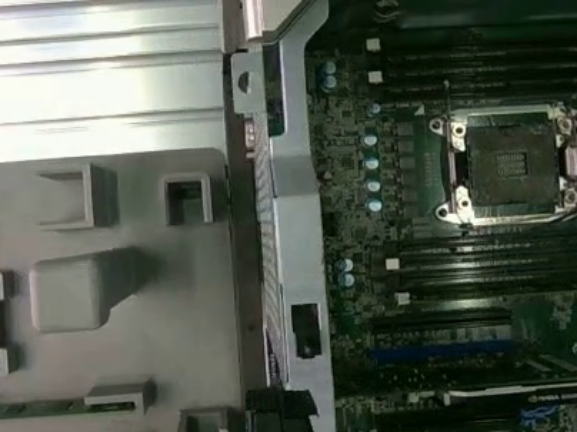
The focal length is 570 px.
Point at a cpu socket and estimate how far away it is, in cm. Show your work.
Position in the image: (507, 176)
Endpoints: (445, 170), (566, 161)
Size in pixels = √((566 − 445)² + (170 − 161)²) = 121 px
Physical size ≈ 8.0 cm
Distance from the camera = focal length × physical size / size in pixels = 570 × 8.0 / 121 = 37.7 cm
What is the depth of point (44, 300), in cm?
22.8
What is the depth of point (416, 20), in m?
0.351
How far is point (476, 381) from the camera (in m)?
0.296
